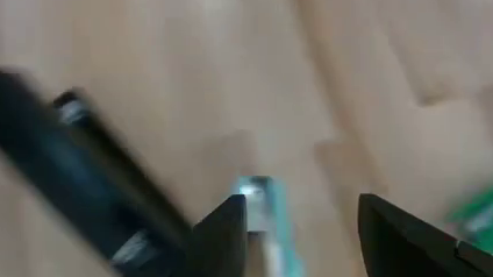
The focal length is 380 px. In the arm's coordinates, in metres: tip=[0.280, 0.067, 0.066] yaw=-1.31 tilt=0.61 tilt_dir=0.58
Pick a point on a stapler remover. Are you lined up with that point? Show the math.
Stapler remover: pixel (271, 248)
Going straight down, the gripper lands at: (329, 223)
Error right in the image ≈ -0.022 m
Error up in the image ≈ -0.011 m
Image right, in the arm's axes = (cos(yaw), sin(yaw)) = (cos(-1.31), sin(-1.31)) = (0.258, -0.966)
Image up, in the arm's axes = (-sin(yaw), cos(yaw)) = (0.966, 0.258)
Move = error right × image right + error up × image up = -0.022 × (0.258, -0.966) + (-0.011) × (0.966, 0.258) = (-0.016, 0.018) m
Target = tip + move = (0.280, 0.067) + (-0.016, 0.018) = (0.264, 0.085) m
Length of the move = √((-0.016)² + 0.018²) = 0.024 m
Lined up (within 0.02 m)? 0.024 ≥ 0.02, so no
